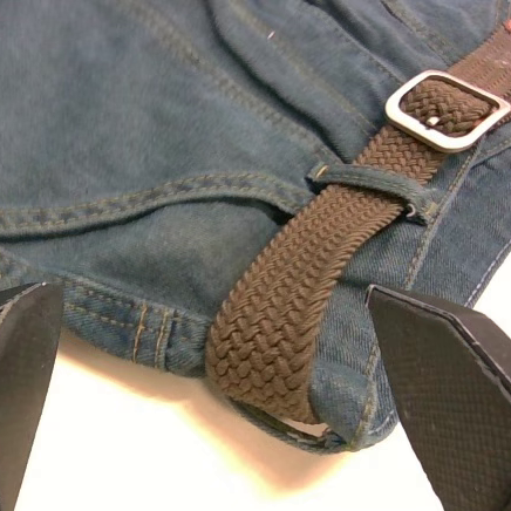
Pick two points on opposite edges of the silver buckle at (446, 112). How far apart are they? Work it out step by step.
Physical span ~ 3.6 cm
Edge pixels: (399, 89), (484, 131)
Span in the image = sqrt((484 - 399)**2 + (131 - 89)**2) = 95 px
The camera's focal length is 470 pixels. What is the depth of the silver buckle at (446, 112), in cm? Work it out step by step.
Depth = focal length * physical span / span in the image = 470 * 3.6 / 95 = 17.8 cm
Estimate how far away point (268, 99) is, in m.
0.184
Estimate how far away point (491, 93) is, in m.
0.183
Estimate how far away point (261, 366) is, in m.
0.116
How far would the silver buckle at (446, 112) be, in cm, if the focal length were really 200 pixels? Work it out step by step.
Depth = focal length * physical span / span in the image = 200 * 3.6 / 95 = 7.6 cm
